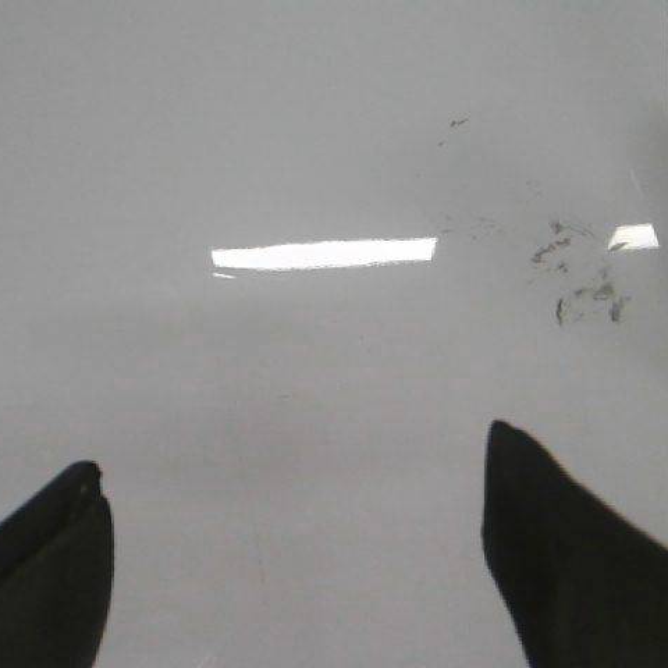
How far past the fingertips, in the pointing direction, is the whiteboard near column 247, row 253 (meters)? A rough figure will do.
0.28
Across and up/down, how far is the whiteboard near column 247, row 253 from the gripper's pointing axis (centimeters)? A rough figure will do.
left 3, then down 3
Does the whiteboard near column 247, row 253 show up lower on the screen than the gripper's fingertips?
no
